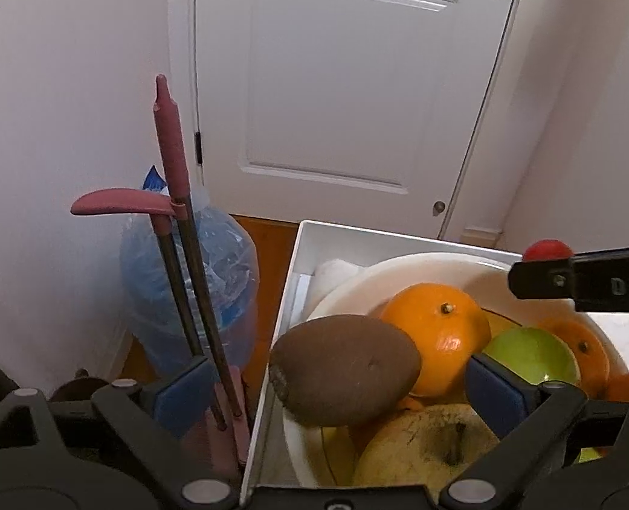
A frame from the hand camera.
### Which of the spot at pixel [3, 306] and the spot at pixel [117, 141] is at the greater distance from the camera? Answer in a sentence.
The spot at pixel [117, 141] is deeper.

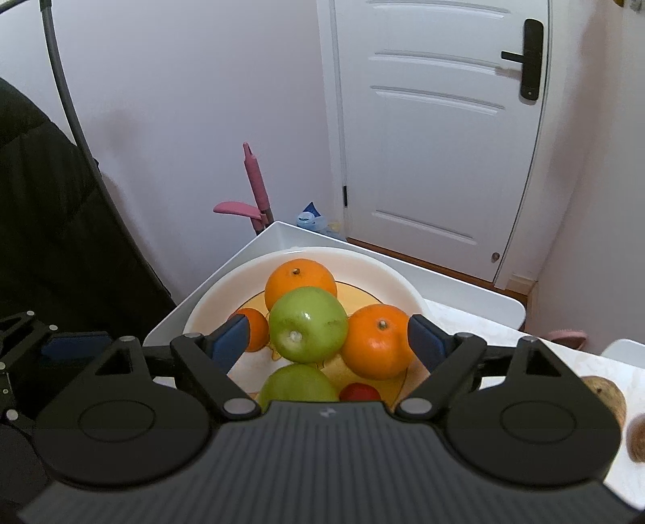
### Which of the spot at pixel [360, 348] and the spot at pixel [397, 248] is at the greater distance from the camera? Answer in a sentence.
The spot at pixel [397, 248] is deeper.

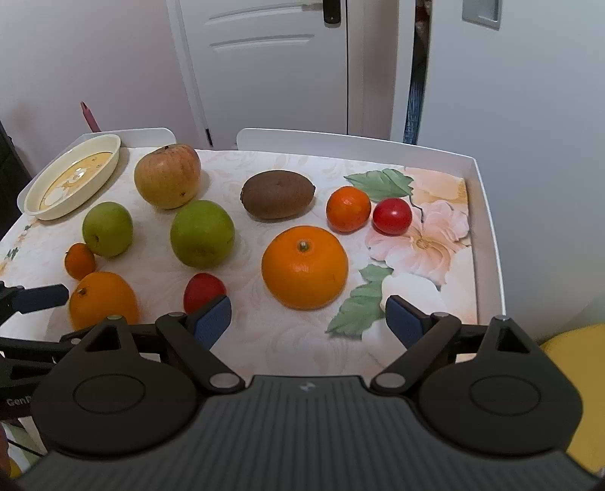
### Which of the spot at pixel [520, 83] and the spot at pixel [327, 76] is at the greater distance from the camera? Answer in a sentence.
The spot at pixel [327, 76] is deeper.

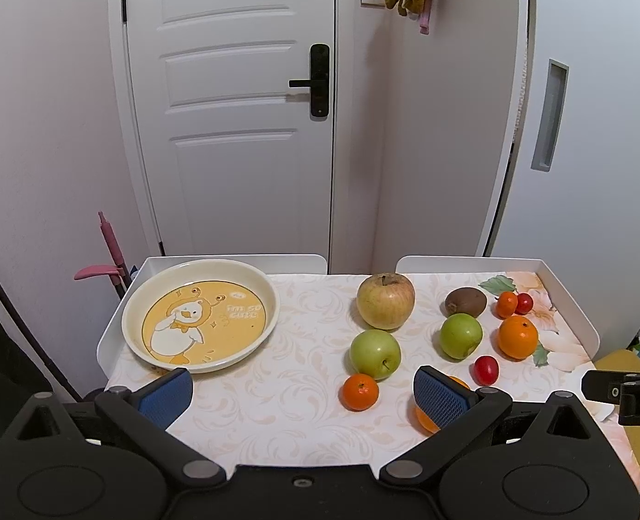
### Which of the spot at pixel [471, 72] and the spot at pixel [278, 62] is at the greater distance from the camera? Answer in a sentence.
The spot at pixel [278, 62] is deeper.

